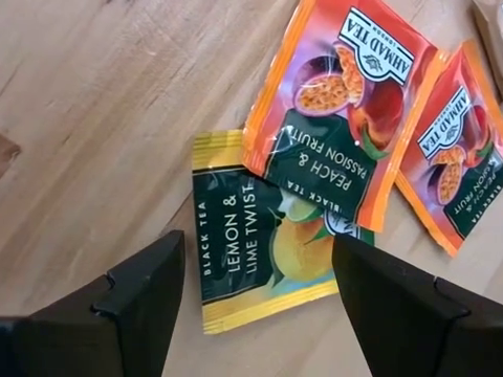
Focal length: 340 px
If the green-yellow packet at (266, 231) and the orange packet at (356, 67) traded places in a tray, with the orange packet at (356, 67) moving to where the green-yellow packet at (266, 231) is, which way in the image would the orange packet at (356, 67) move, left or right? Left
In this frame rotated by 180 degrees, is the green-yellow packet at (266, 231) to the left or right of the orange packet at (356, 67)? Right
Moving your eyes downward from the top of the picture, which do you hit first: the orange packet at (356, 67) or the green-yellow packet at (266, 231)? The orange packet
